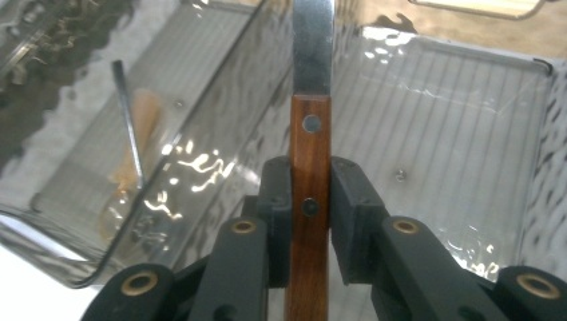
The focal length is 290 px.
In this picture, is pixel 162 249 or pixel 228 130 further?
pixel 228 130

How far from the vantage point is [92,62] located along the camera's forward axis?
9.59 inches

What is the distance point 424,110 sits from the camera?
216 millimetres

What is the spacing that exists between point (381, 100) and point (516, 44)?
0.342 feet

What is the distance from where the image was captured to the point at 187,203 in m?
0.173

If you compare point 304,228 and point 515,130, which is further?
point 515,130

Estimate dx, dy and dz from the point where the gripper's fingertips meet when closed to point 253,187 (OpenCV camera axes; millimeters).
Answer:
(-30, 11, 99)

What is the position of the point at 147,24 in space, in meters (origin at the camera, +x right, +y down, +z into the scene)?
(-0.131, -0.133, 0.281)

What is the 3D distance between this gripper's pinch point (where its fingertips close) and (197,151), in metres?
0.078

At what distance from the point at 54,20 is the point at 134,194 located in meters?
0.178

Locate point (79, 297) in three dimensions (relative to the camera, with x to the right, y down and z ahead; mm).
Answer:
(-140, 94, 199)

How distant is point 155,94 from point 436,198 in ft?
0.794

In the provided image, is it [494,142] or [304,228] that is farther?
[494,142]

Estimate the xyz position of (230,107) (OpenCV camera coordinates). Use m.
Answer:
(-0.033, -0.034, 0.183)

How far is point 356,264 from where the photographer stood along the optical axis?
0.239 feet

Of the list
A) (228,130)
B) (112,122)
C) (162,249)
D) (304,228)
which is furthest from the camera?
(112,122)

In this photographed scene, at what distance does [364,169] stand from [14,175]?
262 mm

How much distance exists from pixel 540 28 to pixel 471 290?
234mm

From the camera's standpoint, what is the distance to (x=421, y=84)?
0.738ft

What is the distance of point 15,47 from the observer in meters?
0.234

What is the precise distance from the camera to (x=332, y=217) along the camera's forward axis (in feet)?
0.284

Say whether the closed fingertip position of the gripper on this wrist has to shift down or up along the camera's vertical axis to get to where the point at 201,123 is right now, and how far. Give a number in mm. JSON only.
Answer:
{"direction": "up", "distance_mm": 29}

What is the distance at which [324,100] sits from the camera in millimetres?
83

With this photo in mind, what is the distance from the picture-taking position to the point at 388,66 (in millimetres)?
236

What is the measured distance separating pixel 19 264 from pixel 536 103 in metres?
0.396

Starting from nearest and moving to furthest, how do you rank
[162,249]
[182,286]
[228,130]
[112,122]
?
[182,286], [162,249], [228,130], [112,122]

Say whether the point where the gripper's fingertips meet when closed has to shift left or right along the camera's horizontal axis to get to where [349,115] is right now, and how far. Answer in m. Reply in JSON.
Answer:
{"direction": "right", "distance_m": 0.043}
